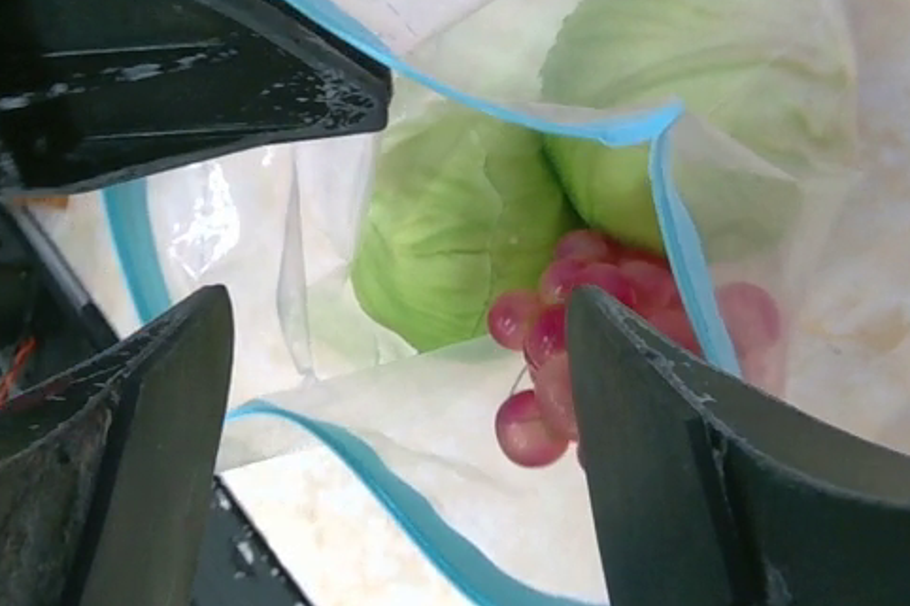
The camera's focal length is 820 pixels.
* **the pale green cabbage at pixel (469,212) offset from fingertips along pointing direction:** 8 centimetres
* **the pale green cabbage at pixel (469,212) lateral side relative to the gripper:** Right
